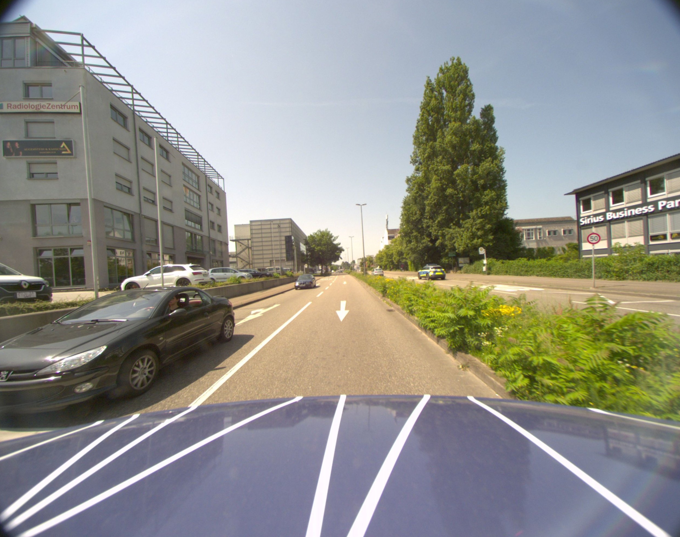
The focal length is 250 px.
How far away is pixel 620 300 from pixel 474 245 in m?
24.7

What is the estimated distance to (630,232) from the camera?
24984 mm

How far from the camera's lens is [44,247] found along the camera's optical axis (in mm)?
18198

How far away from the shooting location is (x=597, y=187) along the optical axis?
91.9ft

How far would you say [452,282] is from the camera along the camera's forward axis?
23796 mm

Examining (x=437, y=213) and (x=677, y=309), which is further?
(x=437, y=213)

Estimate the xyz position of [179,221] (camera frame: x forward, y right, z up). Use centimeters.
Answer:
(2988, -1913, 565)

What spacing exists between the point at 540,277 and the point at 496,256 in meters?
13.8

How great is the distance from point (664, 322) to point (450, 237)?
29470 millimetres

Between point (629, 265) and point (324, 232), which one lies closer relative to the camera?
point (629, 265)

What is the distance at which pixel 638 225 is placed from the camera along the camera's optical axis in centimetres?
2431

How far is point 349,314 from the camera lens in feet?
29.9

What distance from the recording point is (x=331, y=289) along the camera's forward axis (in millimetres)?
21868

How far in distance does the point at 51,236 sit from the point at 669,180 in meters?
50.9

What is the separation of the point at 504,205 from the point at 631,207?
36.7ft

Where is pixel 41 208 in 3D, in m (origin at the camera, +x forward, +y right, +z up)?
(20.03, -23.63, 4.74)

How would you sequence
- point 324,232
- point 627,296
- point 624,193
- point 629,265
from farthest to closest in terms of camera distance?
1. point 324,232
2. point 624,193
3. point 629,265
4. point 627,296

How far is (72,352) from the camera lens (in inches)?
115

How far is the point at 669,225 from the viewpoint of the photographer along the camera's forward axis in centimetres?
2206

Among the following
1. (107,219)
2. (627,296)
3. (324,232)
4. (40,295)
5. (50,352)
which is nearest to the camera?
(50,352)

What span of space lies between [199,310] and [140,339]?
1774 millimetres

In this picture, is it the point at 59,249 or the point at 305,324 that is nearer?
the point at 305,324

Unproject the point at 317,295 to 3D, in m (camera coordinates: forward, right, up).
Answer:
(16.97, -1.53, -1.87)
